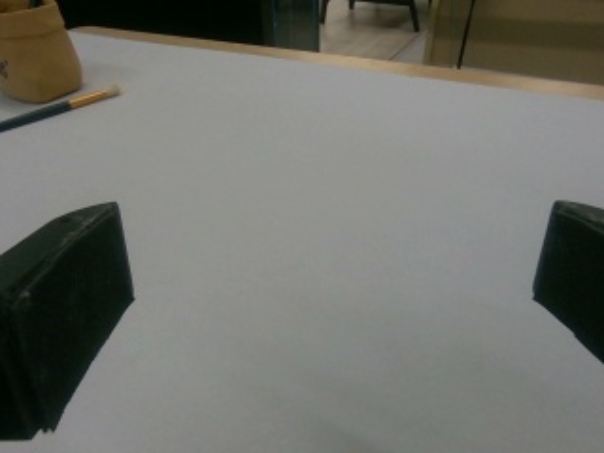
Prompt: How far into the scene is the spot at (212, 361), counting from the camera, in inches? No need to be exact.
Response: Roughly 7 inches.

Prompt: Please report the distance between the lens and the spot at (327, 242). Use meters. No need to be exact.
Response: Around 0.22 meters.

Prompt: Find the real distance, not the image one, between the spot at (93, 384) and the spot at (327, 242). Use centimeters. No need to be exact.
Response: Just about 12 centimeters.

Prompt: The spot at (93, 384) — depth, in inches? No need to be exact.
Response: Its depth is about 6 inches.

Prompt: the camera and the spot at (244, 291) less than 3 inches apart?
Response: No.

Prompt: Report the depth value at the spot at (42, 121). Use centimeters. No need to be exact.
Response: Looks like 35 centimeters.

